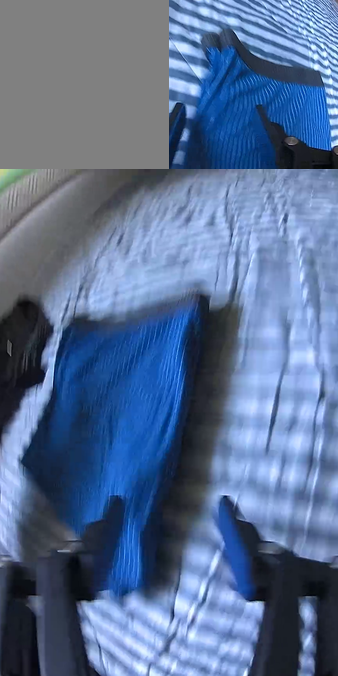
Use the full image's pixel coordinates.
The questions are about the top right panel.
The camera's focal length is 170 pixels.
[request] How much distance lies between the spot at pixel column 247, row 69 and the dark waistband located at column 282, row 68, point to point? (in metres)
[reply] 0.07 metres
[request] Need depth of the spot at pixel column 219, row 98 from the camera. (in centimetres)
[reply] 16 centimetres
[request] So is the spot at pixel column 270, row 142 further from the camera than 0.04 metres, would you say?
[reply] Yes
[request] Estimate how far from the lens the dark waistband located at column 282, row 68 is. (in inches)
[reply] 9 inches
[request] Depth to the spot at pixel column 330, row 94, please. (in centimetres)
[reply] 33 centimetres
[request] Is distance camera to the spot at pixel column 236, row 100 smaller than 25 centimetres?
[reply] Yes
